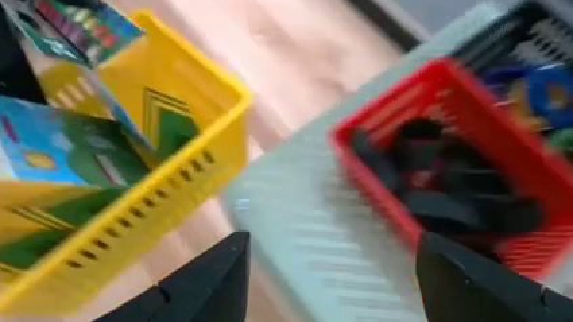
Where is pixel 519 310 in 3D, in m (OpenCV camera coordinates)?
(0.036, 0.023, 0.065)

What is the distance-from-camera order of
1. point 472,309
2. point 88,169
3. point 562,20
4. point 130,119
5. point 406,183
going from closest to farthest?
point 472,309
point 88,169
point 130,119
point 406,183
point 562,20

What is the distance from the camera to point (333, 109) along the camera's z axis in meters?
0.37

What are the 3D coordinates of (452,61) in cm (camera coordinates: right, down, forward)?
(12.8, -7.7, 33.9)

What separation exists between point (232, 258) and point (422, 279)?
0.05m

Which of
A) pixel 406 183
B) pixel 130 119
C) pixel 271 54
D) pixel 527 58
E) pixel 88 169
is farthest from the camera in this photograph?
pixel 271 54

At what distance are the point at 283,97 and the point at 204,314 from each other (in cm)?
47.6

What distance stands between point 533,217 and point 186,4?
0.49 metres

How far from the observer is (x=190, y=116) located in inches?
10.41

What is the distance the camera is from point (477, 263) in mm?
84

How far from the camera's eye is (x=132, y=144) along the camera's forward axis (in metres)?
0.27

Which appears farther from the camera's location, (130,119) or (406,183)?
(406,183)

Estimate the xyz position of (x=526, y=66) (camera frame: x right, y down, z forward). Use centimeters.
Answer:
(20.2, -7.9, 36.7)

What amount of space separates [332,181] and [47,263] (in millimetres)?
201

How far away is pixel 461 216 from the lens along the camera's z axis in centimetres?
28.5

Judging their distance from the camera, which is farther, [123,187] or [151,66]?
[151,66]

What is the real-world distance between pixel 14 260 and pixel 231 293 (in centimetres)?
18.9

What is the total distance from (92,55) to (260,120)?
0.974 feet

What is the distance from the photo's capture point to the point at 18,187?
19.5cm

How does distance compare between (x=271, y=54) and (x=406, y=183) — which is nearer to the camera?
(x=406, y=183)

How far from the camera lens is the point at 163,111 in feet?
0.87

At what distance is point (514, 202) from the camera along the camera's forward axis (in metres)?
0.31

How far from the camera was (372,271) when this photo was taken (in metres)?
0.31
